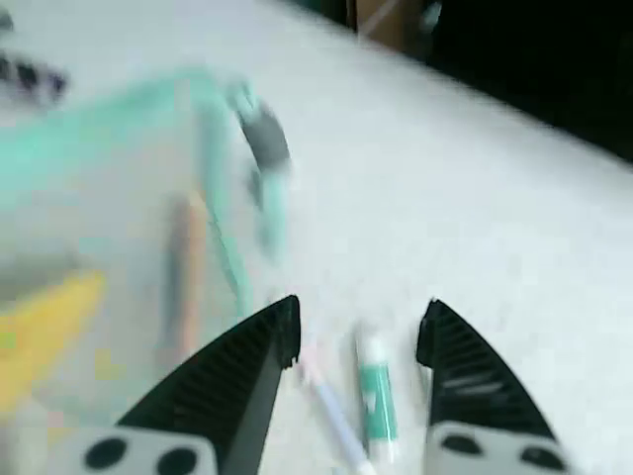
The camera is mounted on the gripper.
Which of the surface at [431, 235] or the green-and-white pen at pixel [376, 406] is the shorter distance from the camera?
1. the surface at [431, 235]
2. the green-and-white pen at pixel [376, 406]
2
